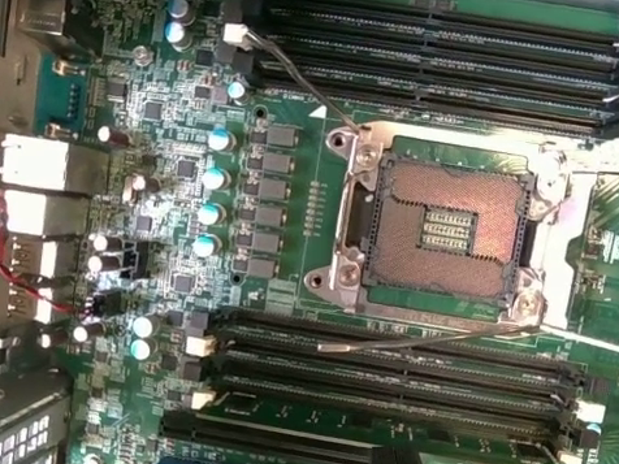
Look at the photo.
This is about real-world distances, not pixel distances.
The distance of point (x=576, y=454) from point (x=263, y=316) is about 130 millimeters.
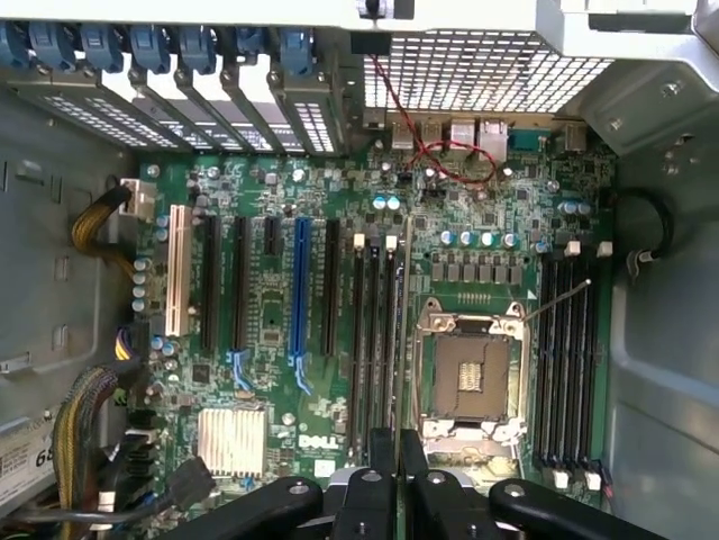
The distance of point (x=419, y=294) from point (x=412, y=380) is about 58 millimeters.
